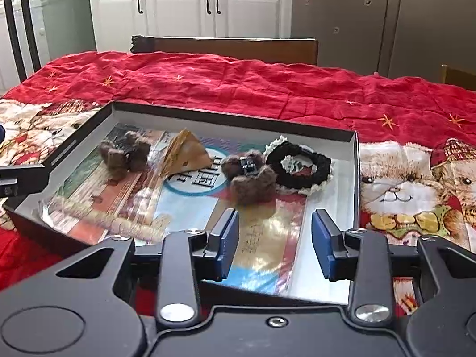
- the black scrunchie located at x=287, y=149 broader than 15cm
a. Yes b. No
- b
